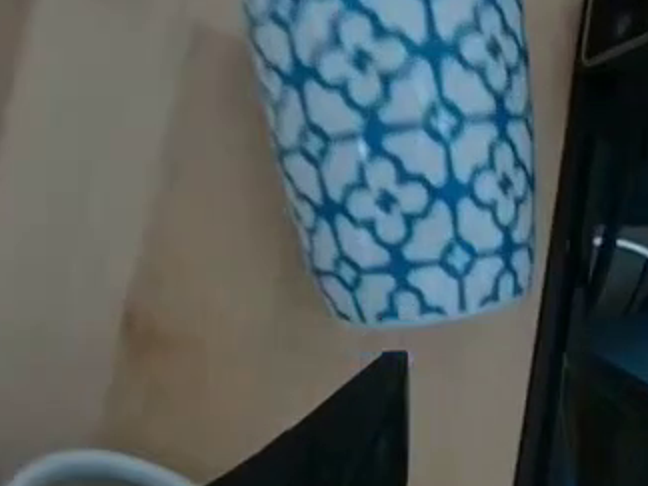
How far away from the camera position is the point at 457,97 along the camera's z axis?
0.168 meters

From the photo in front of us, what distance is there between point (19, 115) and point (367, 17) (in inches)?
4.96

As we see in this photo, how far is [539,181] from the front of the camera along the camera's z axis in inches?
10.42

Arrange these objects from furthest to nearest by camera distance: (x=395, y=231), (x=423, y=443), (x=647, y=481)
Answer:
1. (x=423, y=443)
2. (x=395, y=231)
3. (x=647, y=481)

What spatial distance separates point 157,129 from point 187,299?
0.059 m

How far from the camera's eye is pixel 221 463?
228 millimetres

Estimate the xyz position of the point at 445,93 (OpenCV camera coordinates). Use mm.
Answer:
(32, -39, 167)

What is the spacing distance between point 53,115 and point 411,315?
5.32 inches

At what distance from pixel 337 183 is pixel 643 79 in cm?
13.6

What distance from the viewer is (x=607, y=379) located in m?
0.085

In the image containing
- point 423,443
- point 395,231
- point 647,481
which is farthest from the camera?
point 423,443

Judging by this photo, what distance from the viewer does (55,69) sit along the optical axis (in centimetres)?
23.1

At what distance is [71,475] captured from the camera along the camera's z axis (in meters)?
0.216

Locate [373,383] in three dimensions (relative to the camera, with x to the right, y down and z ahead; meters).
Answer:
(0.007, 0.019, 0.089)

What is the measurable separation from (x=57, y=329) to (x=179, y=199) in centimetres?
5.7

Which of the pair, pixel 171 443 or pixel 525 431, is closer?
pixel 171 443

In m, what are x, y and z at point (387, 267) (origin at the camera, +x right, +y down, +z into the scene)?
(0.018, 0.007, 0.184)

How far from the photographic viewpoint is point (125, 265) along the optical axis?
22.9 cm

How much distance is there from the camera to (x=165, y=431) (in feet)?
0.742

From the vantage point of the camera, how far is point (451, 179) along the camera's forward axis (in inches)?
6.84

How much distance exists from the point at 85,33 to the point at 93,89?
19mm

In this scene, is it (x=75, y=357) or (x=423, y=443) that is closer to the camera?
(x=75, y=357)
